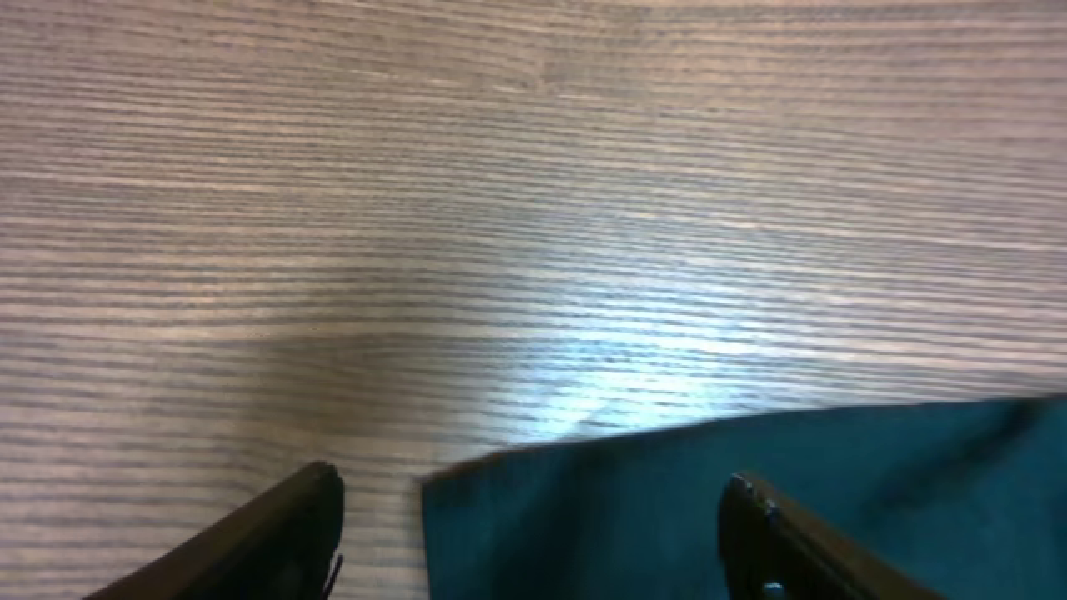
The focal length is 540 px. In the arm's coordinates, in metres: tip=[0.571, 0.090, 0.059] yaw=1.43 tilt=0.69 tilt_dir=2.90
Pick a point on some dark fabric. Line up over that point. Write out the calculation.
Dark fabric: at (561, 522)
Where the gripper would land: (513, 468)
Error right in the picture ≈ 0.013 m
Error up in the picture ≈ -0.014 m
Picture right, in the arm's axes = (cos(yaw), sin(yaw)) = (cos(1.43), sin(1.43)) = (0.140, 0.990)
Picture up, in the arm's axes = (-sin(yaw), cos(yaw)) = (-0.990, 0.140)
Move = error right × picture right + error up × picture up = 0.013 × (0.140, 0.990) + (-0.014) × (-0.990, 0.140) = (0.016, 0.011) m
New position = tip + move = (0.571, 0.090) + (0.016, 0.011) = (0.587, 0.101) m
Distance to move = √(0.016² + 0.011²) = 0.019 m
Lined up before moving (within 0.02 m)? 0.019 < 0.02, so yes
